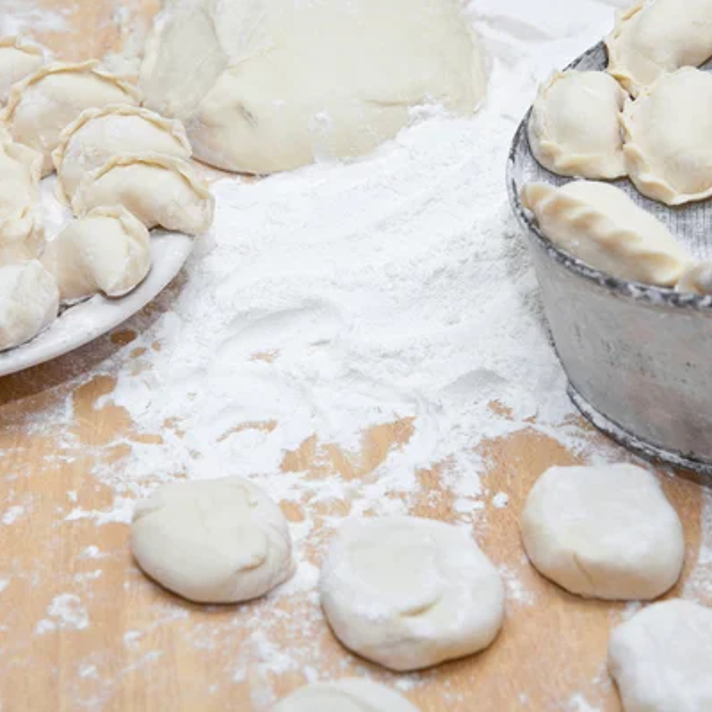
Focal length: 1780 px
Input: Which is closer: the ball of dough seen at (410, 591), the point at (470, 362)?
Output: the ball of dough seen at (410, 591)
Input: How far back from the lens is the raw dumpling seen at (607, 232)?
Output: 25 inches
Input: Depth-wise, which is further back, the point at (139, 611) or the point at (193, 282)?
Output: the point at (193, 282)
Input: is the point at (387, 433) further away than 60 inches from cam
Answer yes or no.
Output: no
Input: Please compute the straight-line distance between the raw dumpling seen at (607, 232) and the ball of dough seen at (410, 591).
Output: 6 inches
